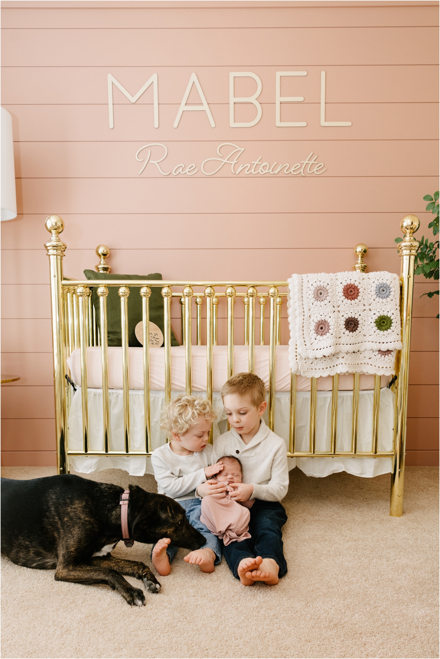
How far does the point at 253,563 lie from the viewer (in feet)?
3.42

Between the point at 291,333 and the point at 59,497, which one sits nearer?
the point at 59,497

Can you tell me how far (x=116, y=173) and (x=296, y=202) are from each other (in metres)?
0.91

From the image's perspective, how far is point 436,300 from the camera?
81.9 inches

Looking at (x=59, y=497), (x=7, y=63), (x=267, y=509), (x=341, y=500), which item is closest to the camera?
(x=59, y=497)

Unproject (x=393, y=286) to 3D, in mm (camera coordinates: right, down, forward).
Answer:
(591, -147, 1403)

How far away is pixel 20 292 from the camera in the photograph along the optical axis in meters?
2.08

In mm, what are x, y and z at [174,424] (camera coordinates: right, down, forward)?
(-148, 308, 1340)

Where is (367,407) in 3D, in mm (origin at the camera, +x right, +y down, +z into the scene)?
(538, 285, 1507)

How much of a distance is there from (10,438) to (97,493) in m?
1.26

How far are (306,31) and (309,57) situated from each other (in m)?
0.12

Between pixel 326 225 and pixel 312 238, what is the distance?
10 centimetres

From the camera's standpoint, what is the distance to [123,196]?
207cm

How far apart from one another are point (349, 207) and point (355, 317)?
2.97 feet

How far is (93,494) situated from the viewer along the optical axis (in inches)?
44.4

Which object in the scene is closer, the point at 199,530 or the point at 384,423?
the point at 199,530

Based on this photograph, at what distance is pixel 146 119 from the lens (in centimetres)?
204

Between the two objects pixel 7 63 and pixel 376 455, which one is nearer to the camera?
pixel 376 455

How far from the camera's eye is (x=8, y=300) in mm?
2086

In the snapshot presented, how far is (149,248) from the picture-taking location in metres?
2.10

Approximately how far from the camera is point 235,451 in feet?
4.61

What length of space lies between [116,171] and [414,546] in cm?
200

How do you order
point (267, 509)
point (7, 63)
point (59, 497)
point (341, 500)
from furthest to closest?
point (7, 63) > point (341, 500) > point (267, 509) > point (59, 497)
